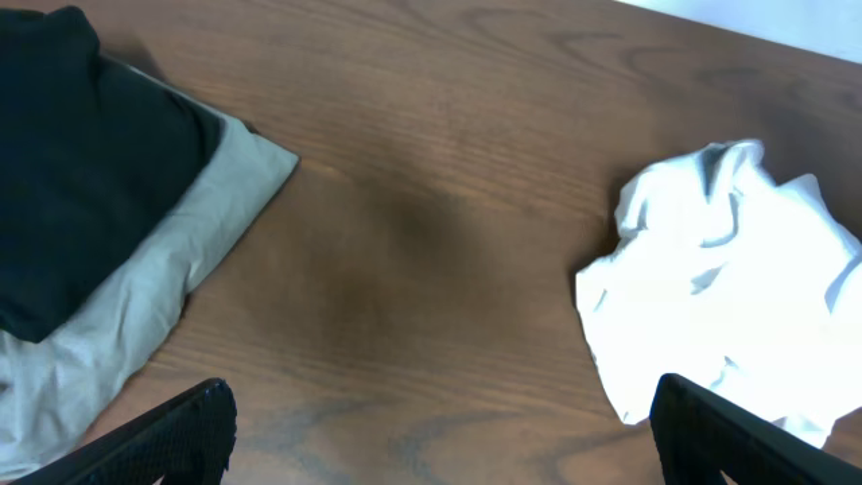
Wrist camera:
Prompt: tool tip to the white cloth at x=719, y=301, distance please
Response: 33.3 centimetres

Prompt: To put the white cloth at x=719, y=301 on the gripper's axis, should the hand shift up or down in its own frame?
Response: down

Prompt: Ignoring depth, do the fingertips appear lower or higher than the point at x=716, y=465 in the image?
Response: higher

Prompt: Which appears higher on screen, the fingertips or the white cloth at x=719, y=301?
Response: the white cloth at x=719, y=301

